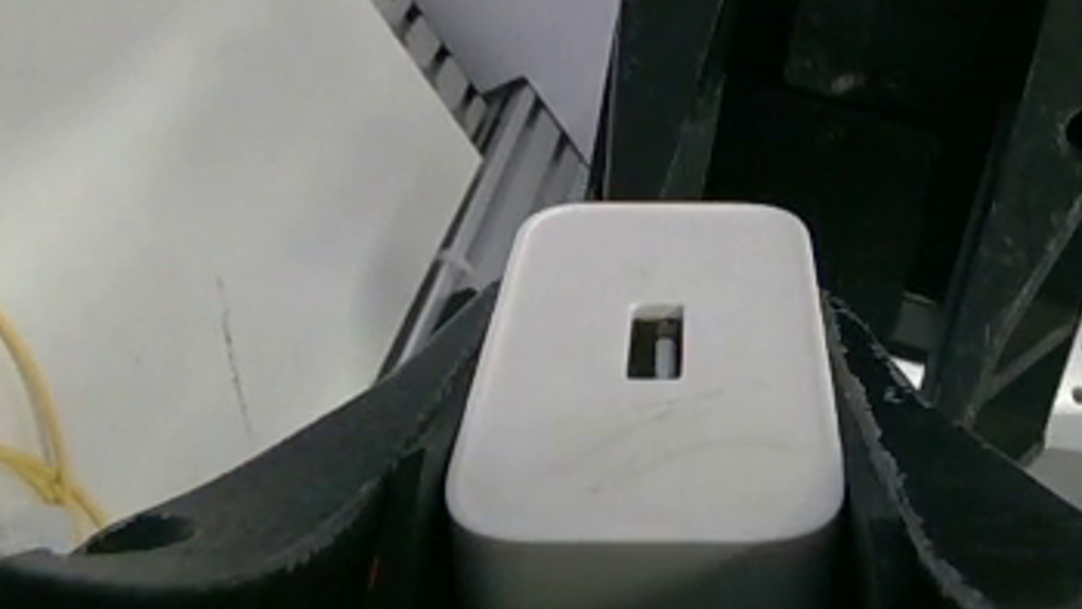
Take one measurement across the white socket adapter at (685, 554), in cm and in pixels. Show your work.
Actual size ≈ 2.8 cm
Endpoints: (459, 554), (836, 554)
Apparent size = 836 − 459 = 377 px
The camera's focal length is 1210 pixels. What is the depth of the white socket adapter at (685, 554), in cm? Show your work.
Depth = focal length × actual size ÷ apparent size = 1210 × 2.8 ÷ 377 = 9.0 cm
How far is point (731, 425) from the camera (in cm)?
10.0
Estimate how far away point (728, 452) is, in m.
0.097
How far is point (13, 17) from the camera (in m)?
0.422
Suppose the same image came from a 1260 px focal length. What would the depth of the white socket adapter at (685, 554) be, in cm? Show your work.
Depth = focal length × actual size ÷ apparent size = 1260 × 2.8 ÷ 377 = 9.4 cm
